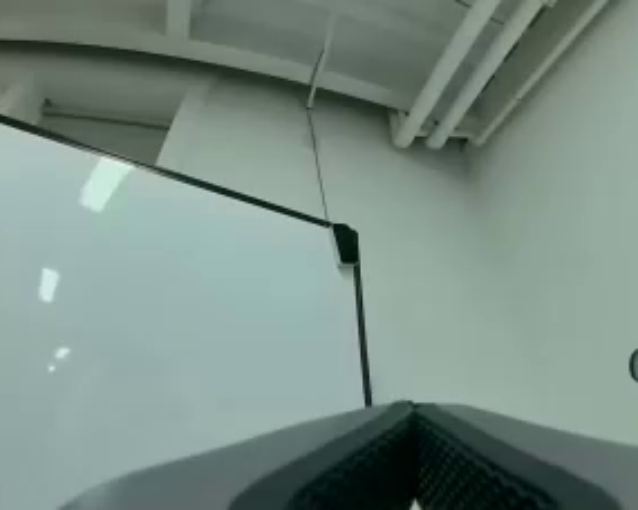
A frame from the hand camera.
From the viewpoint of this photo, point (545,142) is 132 cm away.
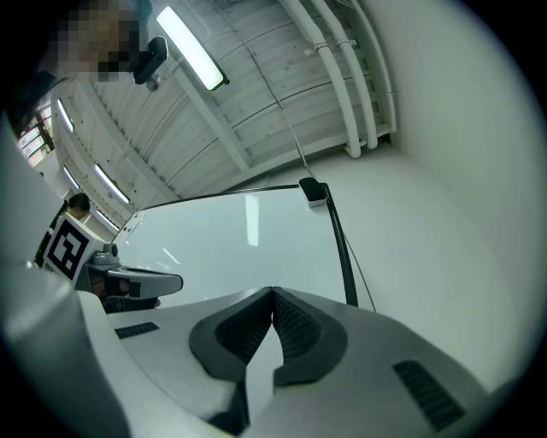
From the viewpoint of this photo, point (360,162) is 99 cm away.
